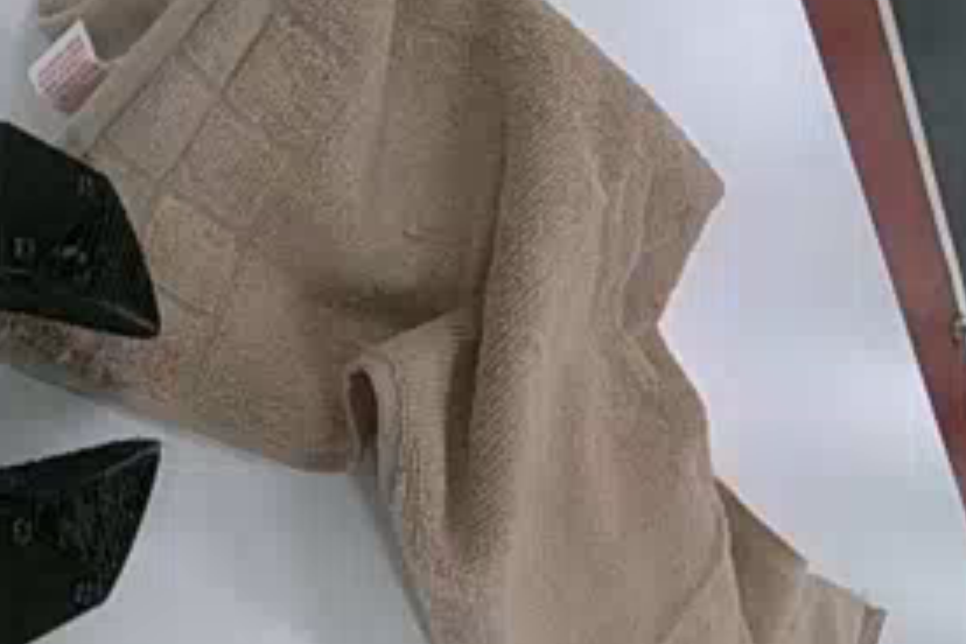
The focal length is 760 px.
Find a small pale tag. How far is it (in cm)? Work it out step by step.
Pixel: (68, 68)
Edges: (42, 98), (92, 49)
Size in the image = √((92 − 42)² + (98 − 49)²) = 70 px
Actual size ≈ 1.9 cm
Distance from the camera = focal length × actual size ÷ size in the image = 760 × 1.9 ÷ 70 = 20.6 cm
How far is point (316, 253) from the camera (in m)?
0.245
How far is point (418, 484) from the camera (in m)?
0.250
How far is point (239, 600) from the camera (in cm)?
23.8
